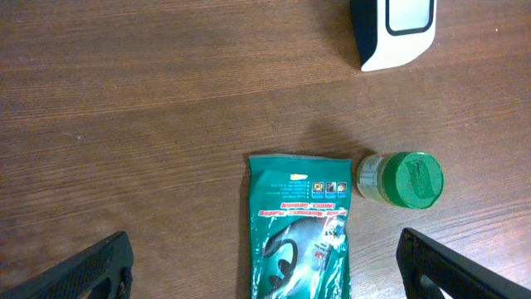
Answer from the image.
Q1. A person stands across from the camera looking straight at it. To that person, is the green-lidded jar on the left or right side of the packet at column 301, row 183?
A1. left

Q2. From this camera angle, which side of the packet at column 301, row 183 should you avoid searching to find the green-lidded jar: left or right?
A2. left

